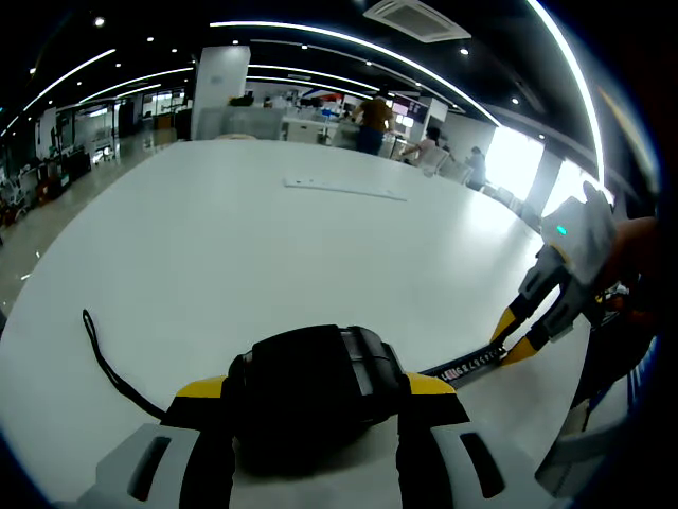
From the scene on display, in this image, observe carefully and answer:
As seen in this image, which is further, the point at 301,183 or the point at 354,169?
the point at 354,169

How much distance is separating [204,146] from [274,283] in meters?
0.727

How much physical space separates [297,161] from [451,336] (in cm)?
58.3

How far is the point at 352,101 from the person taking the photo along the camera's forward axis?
4864mm

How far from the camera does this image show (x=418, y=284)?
0.860 ft

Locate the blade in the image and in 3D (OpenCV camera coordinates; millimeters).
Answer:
(470,369), at (136, 94, 164)

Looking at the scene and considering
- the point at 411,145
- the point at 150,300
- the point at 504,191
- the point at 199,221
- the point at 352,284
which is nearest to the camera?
the point at 150,300

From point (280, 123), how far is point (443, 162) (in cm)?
285.6

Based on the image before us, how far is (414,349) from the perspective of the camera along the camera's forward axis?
18.6cm

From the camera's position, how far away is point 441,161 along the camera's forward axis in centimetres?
267.0

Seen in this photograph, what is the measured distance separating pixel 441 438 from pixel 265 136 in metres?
1.179

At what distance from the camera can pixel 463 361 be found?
172mm

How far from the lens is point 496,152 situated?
3.817 meters

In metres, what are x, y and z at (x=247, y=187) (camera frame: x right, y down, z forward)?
(-0.149, -0.154, 0.385)

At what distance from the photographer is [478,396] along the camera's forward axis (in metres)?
0.151

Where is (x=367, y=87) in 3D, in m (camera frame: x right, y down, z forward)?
(1.141, -5.097, 4.714)

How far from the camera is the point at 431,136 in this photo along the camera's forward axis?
2516mm

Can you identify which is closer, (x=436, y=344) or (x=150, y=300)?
(x=150, y=300)
